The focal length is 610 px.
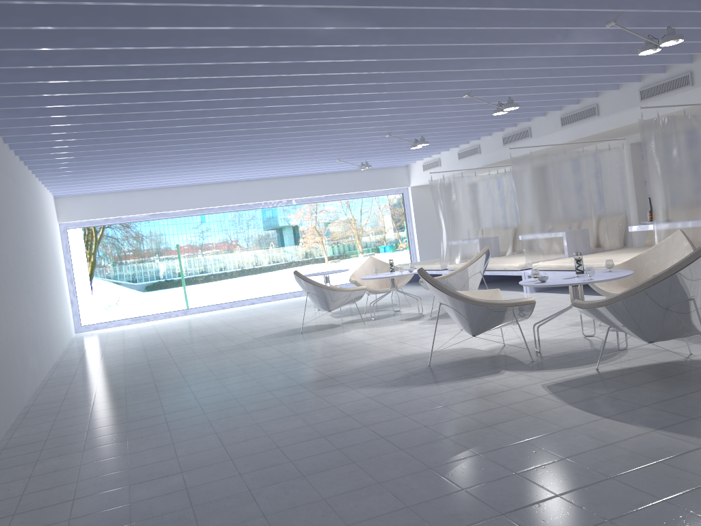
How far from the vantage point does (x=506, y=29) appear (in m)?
4.94

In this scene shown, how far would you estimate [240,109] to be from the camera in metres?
6.27

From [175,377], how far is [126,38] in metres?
3.01

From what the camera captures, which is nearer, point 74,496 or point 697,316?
point 74,496

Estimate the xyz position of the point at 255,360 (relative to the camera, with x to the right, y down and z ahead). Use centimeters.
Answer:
(-92, 94, 587)

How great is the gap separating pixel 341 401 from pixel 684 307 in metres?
2.12

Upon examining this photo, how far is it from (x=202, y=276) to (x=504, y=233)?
6.59m

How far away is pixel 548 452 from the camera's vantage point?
2.68 metres

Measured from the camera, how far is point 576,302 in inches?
153

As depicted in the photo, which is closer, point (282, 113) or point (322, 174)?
point (282, 113)

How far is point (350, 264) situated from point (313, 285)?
745 centimetres

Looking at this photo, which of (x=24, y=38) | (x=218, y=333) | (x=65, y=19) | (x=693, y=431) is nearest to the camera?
(x=693, y=431)

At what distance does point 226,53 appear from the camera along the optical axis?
448 cm

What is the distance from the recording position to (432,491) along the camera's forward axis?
7.99 feet

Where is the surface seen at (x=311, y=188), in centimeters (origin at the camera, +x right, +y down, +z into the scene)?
(-79, -153, 1242)

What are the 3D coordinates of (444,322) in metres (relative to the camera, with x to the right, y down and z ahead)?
(1.03, 0.66, 6.65)

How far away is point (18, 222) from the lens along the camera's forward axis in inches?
247

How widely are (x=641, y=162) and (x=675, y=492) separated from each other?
7743mm

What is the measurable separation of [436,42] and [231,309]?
7.94 m

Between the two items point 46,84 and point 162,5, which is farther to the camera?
point 46,84

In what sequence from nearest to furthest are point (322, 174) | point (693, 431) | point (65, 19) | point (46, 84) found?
point (693, 431) → point (65, 19) → point (46, 84) → point (322, 174)

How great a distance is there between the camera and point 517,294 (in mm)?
8231

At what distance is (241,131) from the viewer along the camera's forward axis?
7.32 meters
